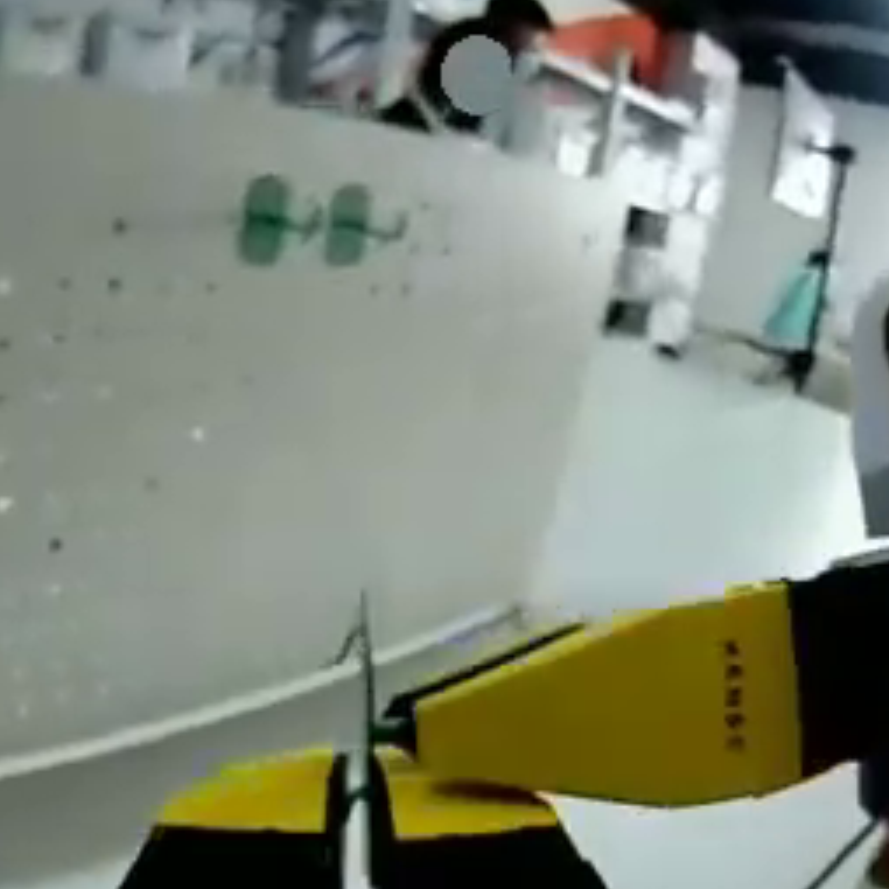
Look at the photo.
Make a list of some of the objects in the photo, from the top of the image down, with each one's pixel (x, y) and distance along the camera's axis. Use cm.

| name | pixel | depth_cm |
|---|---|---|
| green hook | [267, 222] | 35.7 |
| green hook | [348, 225] | 38.7 |

